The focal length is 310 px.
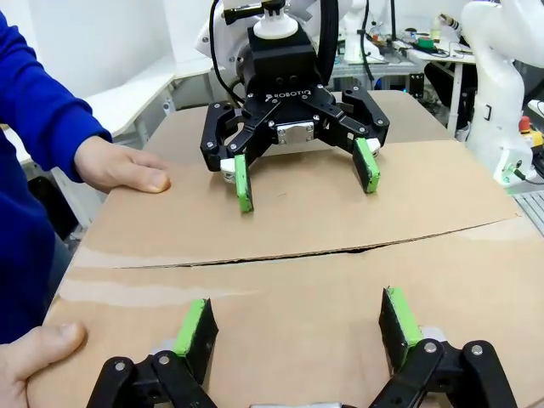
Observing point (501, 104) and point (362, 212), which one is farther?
point (501, 104)

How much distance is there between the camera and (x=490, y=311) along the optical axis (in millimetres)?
125

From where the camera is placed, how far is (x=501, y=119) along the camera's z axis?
49.6 cm

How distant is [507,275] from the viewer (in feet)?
0.46

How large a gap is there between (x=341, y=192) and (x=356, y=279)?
9.1 centimetres

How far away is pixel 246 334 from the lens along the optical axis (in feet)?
0.45

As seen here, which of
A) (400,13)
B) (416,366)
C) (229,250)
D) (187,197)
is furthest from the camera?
(400,13)

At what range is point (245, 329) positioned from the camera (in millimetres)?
141

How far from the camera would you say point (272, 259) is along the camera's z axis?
0.629 ft

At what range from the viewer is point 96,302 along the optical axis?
0.16 meters

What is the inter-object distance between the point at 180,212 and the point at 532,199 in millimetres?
719

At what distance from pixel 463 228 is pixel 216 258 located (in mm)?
160

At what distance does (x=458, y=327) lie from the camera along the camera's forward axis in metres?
0.12

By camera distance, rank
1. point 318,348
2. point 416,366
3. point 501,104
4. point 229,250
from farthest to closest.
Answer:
point 501,104
point 229,250
point 318,348
point 416,366

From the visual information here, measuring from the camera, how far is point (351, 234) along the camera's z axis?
0.20 m

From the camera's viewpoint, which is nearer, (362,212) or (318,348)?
(318,348)

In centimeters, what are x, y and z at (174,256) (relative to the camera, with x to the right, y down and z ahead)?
(-6.2, 3.0, 18.7)

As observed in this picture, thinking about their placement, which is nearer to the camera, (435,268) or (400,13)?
(435,268)

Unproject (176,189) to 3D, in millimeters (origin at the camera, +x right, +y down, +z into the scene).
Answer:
(-84, -16, 261)

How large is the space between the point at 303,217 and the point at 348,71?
4.769 feet

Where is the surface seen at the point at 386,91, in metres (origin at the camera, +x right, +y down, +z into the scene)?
(0.277, -0.284, 0.676)

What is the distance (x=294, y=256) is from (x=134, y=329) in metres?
0.10

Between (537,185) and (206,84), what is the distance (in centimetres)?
248.0
